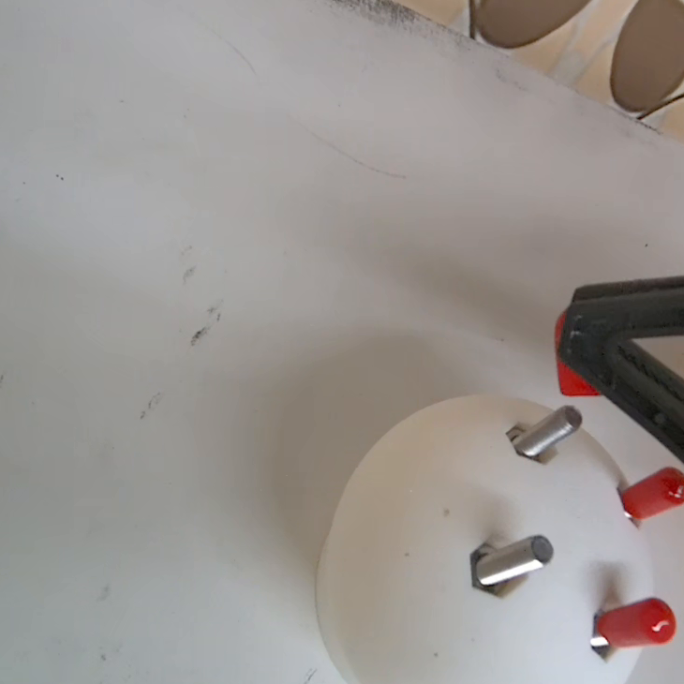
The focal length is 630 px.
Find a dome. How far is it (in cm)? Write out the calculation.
Position in the image: (389, 663)
Edges: (348, 479), (636, 660)
Span in pixels = sqrt((636 - 348)^2 + (660 - 479)^2) = 340 px
Real span: about 10.3 cm
Depth = focal length * real span / span in pixels = 630 * 10.3 / 340 = 19.1 cm
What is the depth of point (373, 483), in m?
0.200
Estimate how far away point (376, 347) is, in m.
0.322
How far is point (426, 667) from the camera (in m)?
0.179
